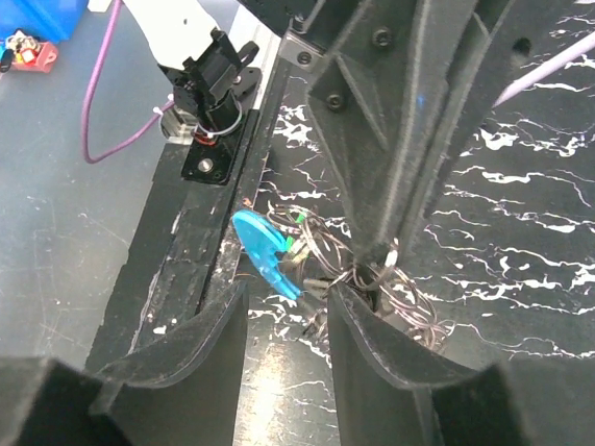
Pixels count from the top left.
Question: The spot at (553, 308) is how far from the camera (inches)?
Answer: 16.8 in

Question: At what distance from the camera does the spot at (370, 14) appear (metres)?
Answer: 0.143 m

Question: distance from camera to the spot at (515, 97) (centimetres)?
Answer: 53.4 cm

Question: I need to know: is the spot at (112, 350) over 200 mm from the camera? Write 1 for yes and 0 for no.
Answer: 1

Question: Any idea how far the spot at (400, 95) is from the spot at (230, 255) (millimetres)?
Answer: 406 mm

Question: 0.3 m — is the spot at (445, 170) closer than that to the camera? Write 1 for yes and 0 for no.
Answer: 1

